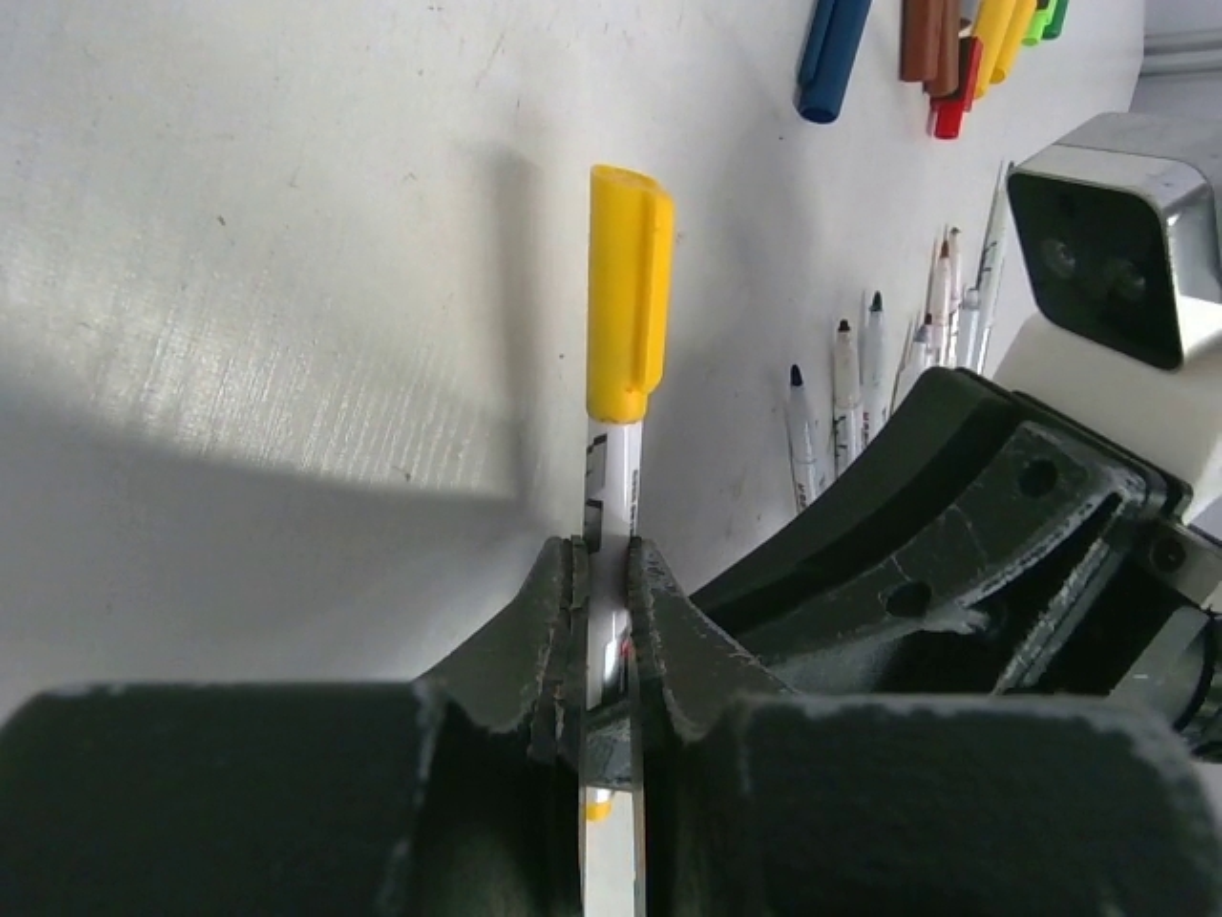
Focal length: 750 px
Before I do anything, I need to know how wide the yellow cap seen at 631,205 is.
Approx. 1.3 cm
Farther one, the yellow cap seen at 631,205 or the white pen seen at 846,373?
The white pen
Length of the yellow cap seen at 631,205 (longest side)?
Approx. 4.0 cm
